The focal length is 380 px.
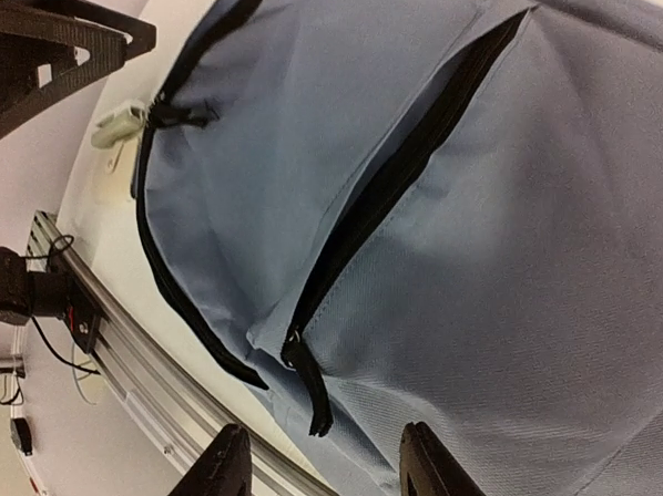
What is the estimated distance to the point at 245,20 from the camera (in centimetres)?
24.8

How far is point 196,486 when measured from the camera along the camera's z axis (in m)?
0.062

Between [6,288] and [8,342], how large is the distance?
33.7 cm

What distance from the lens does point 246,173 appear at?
0.235 meters

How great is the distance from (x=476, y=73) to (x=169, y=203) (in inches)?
8.24

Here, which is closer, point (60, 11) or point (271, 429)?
point (60, 11)

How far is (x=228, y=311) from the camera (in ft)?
0.719

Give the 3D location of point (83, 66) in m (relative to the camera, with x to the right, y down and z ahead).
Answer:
(-0.103, -0.076, 0.124)

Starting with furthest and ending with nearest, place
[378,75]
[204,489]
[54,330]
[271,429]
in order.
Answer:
1. [54,330]
2. [271,429]
3. [378,75]
4. [204,489]

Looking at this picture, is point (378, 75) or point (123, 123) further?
point (123, 123)

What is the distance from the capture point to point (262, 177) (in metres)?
0.228

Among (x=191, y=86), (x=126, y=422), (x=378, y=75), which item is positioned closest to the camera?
(x=378, y=75)

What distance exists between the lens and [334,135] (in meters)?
0.206

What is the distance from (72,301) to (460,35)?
0.520 meters

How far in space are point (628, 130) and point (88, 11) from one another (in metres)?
0.285

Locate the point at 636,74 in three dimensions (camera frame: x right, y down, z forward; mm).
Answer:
(139, -79, 122)

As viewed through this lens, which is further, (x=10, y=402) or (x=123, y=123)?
(x=10, y=402)

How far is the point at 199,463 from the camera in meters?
0.071

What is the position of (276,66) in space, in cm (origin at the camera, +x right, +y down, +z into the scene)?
(-3.6, -12.0, 23.3)

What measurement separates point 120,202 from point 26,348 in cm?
42.6

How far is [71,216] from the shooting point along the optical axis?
50.2 centimetres

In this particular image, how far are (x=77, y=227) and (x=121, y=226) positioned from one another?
14.0 centimetres

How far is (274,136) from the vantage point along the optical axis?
0.226 meters
